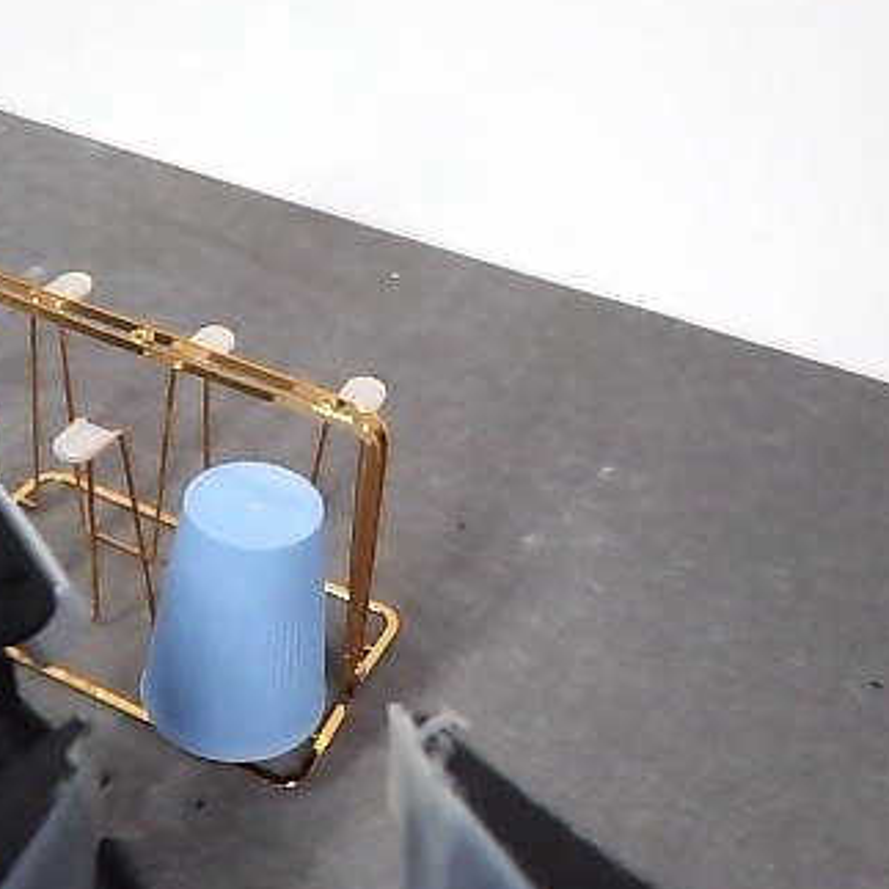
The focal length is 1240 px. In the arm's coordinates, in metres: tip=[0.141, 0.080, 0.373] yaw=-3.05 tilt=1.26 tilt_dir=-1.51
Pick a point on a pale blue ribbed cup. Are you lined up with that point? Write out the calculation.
Pale blue ribbed cup: pixel (235, 656)
Where the gripper would land, going straight down: below the image
Gap right in the image ~ 0.009 m
Gap up in the image ~ 0.265 m
Image right, in the arm's axes = (cos(yaw), sin(yaw)) = (cos(-3.05), sin(-3.05)) = (-0.996, -0.091)
Image up, in the arm's axes = (-sin(yaw), cos(yaw)) = (0.091, -0.996)
Move = gap right * image right + gap up * image up = 0.009 * (-0.996, -0.091) + 0.265 * (0.091, -0.996) = (0.015, -0.265) m
New position = tip + move = (0.141, 0.080) + (0.015, -0.265) = (0.156, -0.185) m
Length of the move = sqrt(0.015**2 + (-0.265)**2) = 0.265 m
Lined up (within 0.02 m)? 0.265 >= 0.02, so no
